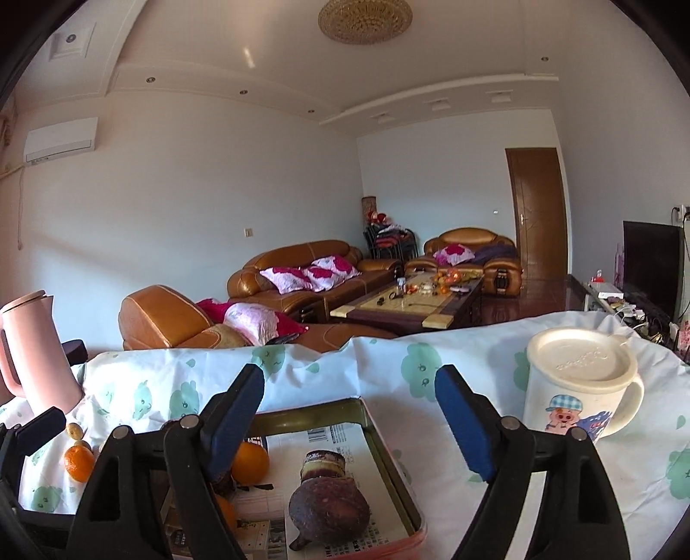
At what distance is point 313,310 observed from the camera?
2.247m

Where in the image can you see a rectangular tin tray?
(387, 459)

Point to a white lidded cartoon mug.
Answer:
[576, 390]

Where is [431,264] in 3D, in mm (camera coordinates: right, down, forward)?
(1076, -419, 3291)

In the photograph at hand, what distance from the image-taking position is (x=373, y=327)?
60.45 inches

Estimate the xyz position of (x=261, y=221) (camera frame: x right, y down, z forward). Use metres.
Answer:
(-1.014, -0.886, 2.907)

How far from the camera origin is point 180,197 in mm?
2070

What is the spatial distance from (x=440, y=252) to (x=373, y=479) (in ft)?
11.537

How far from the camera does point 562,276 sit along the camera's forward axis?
3121mm

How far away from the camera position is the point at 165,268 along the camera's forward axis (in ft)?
6.618

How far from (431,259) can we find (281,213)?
204.3 cm

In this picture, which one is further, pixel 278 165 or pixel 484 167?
pixel 484 167

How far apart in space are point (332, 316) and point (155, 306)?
1075 mm

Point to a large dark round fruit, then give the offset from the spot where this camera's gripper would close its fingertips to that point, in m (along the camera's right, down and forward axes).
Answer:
(330, 511), offset (-0.011, 0.082, -0.018)

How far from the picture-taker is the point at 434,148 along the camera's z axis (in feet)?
12.169

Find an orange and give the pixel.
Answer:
(79, 463)

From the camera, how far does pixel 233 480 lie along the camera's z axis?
16.7 centimetres

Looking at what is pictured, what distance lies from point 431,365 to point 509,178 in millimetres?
4254

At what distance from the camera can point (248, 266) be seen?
2.659m

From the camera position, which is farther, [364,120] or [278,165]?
[364,120]

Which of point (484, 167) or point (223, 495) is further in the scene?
point (484, 167)
